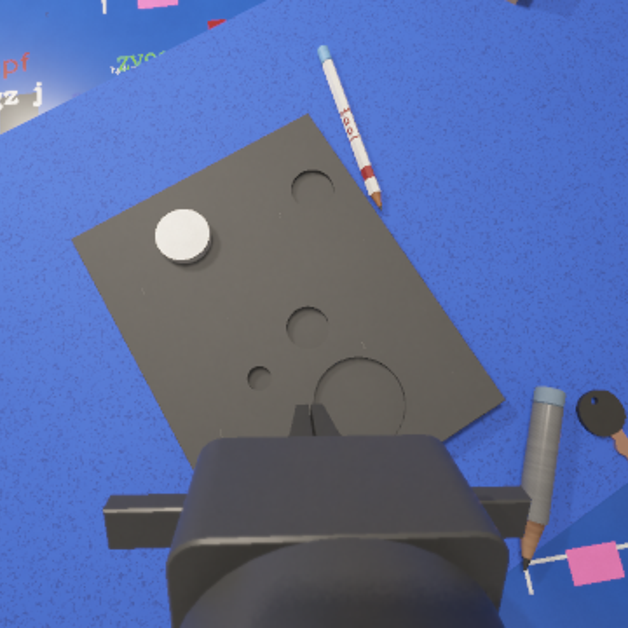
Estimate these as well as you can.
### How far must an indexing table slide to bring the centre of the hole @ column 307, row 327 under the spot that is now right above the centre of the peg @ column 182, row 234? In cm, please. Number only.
9

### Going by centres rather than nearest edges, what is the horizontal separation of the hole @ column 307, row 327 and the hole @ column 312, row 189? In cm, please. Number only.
8

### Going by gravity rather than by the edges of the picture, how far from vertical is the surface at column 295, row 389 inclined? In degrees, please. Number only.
90

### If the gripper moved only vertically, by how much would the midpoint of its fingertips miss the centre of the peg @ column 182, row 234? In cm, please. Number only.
12

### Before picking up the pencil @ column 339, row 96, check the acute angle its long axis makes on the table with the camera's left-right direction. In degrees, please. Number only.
73

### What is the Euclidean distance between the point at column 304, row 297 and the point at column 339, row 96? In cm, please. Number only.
13

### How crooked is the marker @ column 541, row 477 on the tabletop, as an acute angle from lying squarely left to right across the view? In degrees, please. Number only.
76

